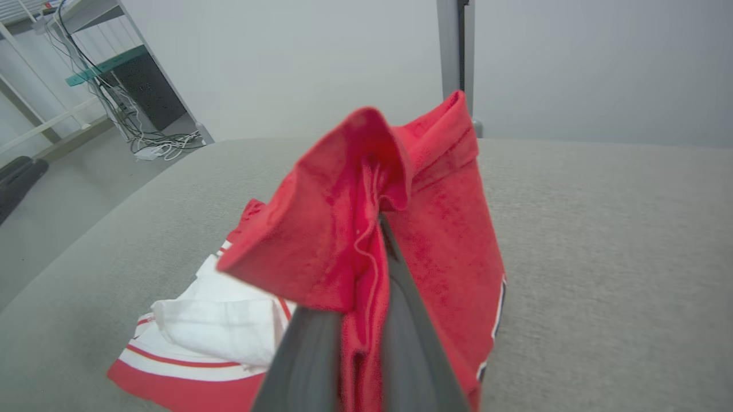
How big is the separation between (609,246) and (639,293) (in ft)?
0.133

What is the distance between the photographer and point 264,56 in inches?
30.84

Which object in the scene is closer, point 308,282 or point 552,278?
point 308,282

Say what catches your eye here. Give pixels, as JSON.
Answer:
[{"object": "red cloth", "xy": [366, 240]}]

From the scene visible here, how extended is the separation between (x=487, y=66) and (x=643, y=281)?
1.647 ft

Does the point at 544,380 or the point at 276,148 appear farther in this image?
the point at 276,148

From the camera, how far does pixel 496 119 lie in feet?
2.036

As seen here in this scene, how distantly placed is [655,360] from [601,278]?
0.055 m

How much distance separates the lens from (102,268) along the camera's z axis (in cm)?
34.0

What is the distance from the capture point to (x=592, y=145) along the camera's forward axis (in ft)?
1.049

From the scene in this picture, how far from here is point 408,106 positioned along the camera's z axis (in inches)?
27.24

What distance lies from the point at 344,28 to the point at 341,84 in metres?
0.135

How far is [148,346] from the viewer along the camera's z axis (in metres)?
0.227

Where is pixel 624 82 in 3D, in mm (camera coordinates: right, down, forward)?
(454, -210, 472)

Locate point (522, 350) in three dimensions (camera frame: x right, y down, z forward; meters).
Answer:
(0.098, 0.092, 0.170)

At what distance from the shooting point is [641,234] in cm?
20.8

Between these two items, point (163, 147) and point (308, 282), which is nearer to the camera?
point (308, 282)

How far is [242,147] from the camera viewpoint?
548 mm
